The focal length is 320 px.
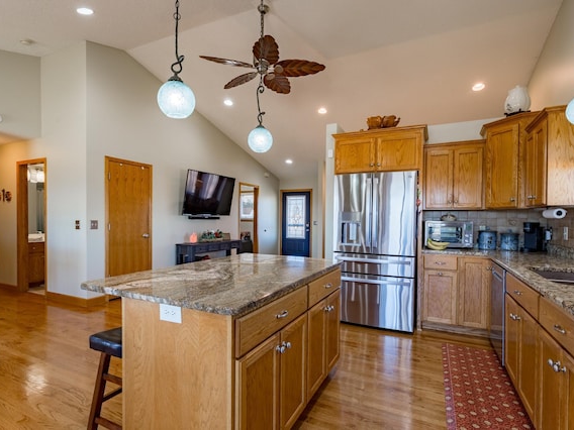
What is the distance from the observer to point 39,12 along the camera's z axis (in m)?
3.40

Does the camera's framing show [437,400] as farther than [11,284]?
No

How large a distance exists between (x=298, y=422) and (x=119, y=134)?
4.51 meters

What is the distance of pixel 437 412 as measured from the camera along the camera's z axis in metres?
2.10

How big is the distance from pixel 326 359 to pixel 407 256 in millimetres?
1698

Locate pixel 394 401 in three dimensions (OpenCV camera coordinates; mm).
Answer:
(741, 1287, 2217)

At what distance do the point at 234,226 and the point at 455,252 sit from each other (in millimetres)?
5099

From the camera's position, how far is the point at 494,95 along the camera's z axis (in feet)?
15.1

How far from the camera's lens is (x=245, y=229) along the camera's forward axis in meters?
8.15

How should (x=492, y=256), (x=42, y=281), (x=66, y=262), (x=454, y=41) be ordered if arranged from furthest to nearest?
(x=42, y=281), (x=66, y=262), (x=454, y=41), (x=492, y=256)

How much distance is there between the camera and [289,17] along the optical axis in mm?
3572

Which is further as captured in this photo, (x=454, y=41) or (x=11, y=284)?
(x=11, y=284)

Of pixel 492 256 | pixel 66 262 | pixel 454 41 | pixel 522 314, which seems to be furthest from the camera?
pixel 66 262

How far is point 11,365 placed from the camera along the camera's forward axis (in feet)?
8.51

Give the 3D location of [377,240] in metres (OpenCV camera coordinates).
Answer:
(1.01, 0.29, 3.60)

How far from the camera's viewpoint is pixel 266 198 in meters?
8.70

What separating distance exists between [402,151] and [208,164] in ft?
13.6

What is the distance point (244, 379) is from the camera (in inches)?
51.0

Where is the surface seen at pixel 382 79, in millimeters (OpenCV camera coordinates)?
(1351, -1929, 4552)

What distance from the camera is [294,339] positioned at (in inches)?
68.8

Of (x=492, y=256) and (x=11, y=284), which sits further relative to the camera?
(x=11, y=284)

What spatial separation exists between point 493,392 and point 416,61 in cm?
372

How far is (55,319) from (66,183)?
6.14ft
